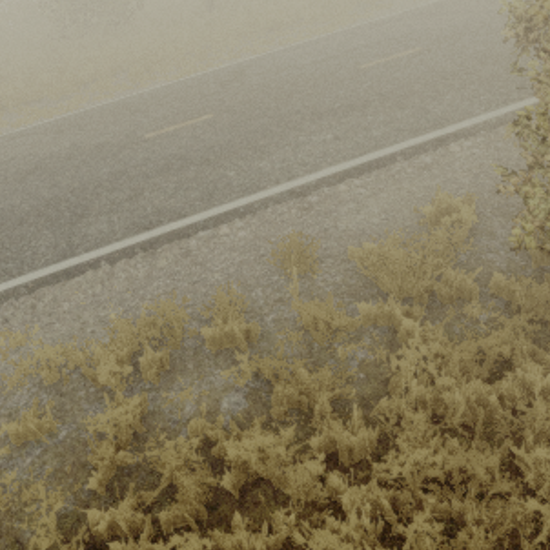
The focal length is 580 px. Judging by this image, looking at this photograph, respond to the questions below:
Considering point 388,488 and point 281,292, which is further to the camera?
point 281,292

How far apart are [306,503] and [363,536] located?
2.06 feet

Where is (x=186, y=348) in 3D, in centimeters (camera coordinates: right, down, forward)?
(-104, 82, 674)

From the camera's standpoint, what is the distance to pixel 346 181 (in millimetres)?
9277

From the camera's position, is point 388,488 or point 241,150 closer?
point 388,488

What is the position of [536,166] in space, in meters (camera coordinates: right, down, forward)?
(2.82, -1.24, 6.86)

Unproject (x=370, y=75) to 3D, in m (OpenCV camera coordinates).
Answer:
(1.96, -4.23, 12.29)

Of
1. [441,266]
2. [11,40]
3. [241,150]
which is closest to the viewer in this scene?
[441,266]

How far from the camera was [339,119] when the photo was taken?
10787 millimetres

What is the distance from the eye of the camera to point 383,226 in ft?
26.9

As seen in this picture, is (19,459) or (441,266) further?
(441,266)

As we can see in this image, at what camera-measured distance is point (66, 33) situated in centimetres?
2322

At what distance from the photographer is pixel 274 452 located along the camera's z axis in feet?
16.9

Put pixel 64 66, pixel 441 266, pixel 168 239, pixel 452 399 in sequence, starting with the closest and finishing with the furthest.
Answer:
pixel 452 399, pixel 441 266, pixel 168 239, pixel 64 66

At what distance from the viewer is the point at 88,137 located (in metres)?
12.0

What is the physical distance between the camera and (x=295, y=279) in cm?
713

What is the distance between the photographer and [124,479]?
555 centimetres

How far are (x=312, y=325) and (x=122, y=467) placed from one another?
235 centimetres

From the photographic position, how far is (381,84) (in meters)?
11.8

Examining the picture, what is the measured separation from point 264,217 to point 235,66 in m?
7.64

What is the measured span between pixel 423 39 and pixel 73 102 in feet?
29.9

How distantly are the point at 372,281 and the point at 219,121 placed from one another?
5761mm

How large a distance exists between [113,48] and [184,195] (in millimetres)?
13391
